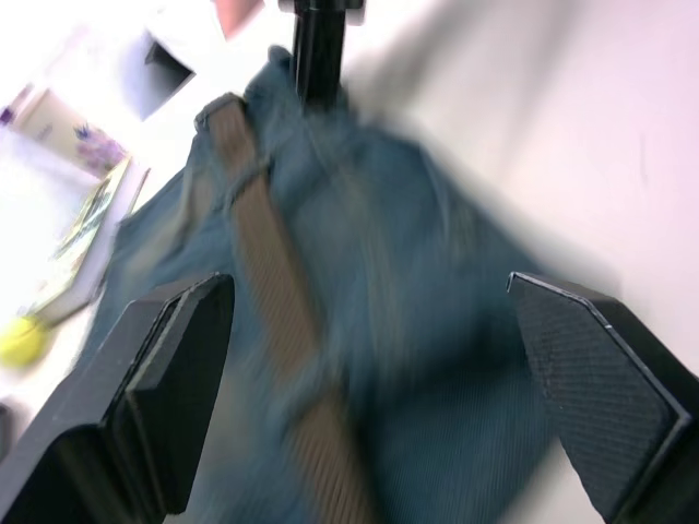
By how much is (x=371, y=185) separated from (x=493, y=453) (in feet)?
0.44

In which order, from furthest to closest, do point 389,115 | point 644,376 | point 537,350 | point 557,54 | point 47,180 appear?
point 47,180
point 389,115
point 557,54
point 537,350
point 644,376

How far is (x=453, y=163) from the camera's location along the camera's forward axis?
0.19m

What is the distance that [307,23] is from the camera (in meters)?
0.28

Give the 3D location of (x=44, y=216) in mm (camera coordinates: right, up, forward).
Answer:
(-482, 70, 672)

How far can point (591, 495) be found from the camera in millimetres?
73

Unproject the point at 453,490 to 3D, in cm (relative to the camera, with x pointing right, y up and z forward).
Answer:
(3.0, -6.5, 12.1)

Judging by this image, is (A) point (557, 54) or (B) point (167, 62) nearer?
(A) point (557, 54)

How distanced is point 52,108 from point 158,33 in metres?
0.31

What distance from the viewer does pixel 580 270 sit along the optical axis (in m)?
0.13

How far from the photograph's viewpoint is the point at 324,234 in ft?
0.71

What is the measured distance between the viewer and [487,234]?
15.8 cm

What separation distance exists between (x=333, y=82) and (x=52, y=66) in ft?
2.46

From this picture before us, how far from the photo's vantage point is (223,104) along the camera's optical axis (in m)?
0.36

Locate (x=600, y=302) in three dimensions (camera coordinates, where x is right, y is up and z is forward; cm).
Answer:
(4.3, -0.7, 7.2)

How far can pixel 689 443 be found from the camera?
56 mm

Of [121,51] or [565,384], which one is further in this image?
[121,51]

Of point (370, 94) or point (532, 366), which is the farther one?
point (370, 94)

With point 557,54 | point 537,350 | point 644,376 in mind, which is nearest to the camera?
point 644,376

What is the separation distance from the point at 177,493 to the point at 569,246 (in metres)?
0.13

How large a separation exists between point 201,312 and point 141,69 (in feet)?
3.27

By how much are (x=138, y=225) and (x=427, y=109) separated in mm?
394

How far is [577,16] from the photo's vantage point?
0.619ft
